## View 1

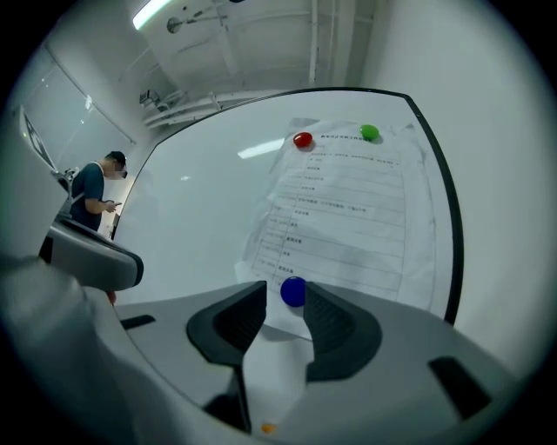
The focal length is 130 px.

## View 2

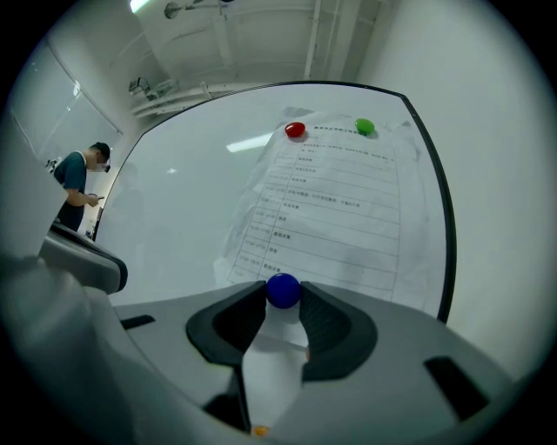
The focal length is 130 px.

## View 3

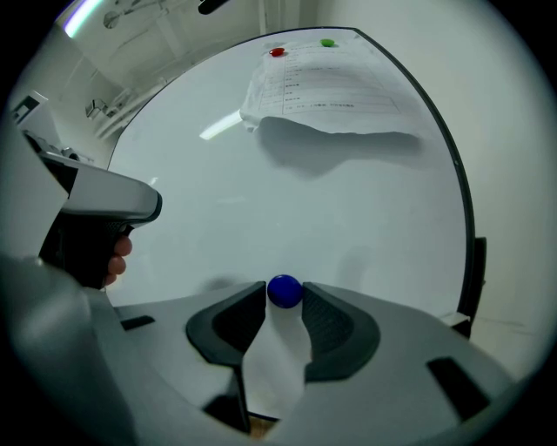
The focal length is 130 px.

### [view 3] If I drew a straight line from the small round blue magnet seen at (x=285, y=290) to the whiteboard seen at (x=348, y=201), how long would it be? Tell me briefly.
It comes to 94mm.

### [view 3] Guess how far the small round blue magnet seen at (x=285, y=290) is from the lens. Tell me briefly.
The camera is 107mm from the small round blue magnet seen at (x=285, y=290).

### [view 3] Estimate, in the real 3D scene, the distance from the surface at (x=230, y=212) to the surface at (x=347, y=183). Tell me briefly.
That's roughly 113mm.

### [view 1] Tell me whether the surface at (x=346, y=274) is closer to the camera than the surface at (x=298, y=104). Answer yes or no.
Yes.

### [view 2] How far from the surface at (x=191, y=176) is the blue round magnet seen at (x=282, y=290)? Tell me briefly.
It's about 222mm.

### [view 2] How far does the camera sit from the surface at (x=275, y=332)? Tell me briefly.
Looks like 102mm.

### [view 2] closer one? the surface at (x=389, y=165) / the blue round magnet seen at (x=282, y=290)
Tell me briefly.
The nearer one is the blue round magnet seen at (x=282, y=290).

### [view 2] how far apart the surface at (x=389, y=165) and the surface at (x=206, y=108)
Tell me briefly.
Around 479mm.

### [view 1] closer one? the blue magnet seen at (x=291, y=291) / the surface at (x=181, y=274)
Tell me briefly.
The blue magnet seen at (x=291, y=291) is nearer.

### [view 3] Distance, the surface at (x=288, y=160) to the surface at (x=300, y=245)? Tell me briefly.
approx 79mm

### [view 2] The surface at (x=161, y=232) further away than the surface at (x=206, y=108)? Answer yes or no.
No.

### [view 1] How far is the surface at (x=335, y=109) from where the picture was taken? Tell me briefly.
Roughly 196mm.

